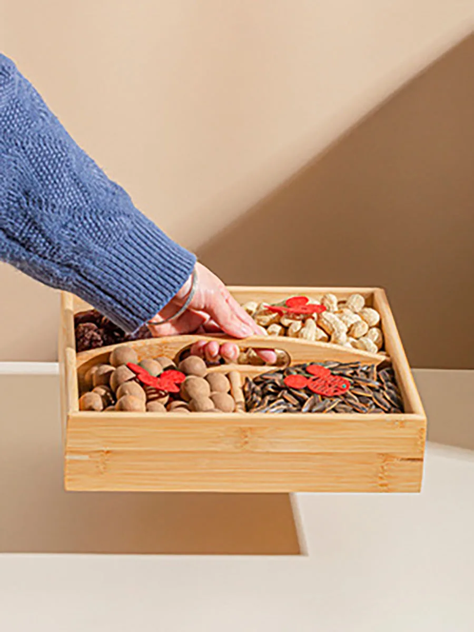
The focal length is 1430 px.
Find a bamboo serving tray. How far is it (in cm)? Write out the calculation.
Location: (244, 433)
Endpoints: (64, 426), (423, 423)
Size in pixels = sqrt((423 - 64)^2 + (426 - 423)^2) = 359 px
Physical size ≈ 27.4 cm
Depth = focal length * physical size / size in pixels = 1430 * 27.4 / 359 = 109.1 cm
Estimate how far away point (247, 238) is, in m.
1.533
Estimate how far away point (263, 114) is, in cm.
148.0
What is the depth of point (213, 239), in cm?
153.3
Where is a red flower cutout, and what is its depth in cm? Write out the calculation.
Location: (319, 382)
Endpoints: (284, 378), (350, 385)
Size in pixels = sqrt((350 - 284)^2 + (385 - 378)^2) = 66 px
Physical size ≈ 5.3 cm
Depth = focal length * physical size / size in pixels = 1430 * 5.3 / 66 = 114.8 cm
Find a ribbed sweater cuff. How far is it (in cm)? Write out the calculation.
Location: (134, 275)
Endpoints: (88, 301), (180, 247)
Size in pixels = sqrt((180 - 88)^2 + (301 - 247)^2) = 107 px
Physical size ≈ 8.3 cm
Depth = focal length * physical size / size in pixels = 1430 * 8.3 / 107 = 110.9 cm
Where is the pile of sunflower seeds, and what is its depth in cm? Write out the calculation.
Location: (303, 400)
Endpoints: (244, 394), (397, 388)
Size in pixels = sqrt((397 - 244)^2 + (394 - 388)^2) = 153 px
Physical size ≈ 12.2 cm
Depth = focal length * physical size / size in pixels = 1430 * 12.2 / 153 = 114.0 cm
